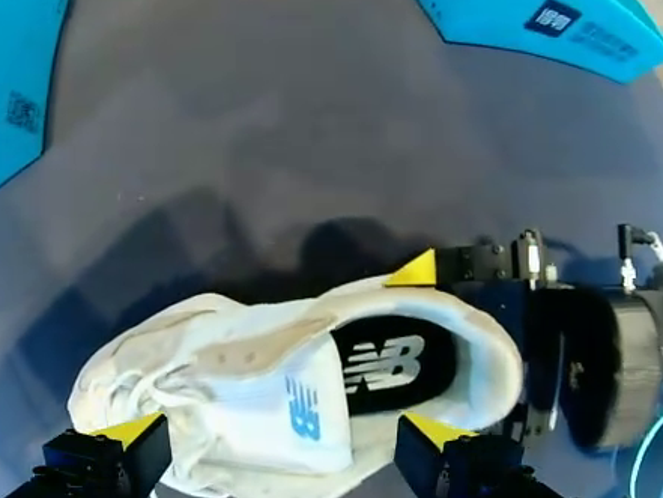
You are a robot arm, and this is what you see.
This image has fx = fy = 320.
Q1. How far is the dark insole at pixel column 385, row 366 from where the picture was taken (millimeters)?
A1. approx. 180 mm

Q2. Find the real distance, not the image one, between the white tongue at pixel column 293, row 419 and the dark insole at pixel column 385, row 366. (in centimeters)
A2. approx. 7.9 cm

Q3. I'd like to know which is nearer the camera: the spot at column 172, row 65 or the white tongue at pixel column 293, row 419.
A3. the white tongue at pixel column 293, row 419

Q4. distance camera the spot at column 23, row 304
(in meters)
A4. approx. 0.199 m

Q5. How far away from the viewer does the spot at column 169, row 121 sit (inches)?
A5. approx. 8.8 in

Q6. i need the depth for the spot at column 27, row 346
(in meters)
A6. approx. 0.196 m

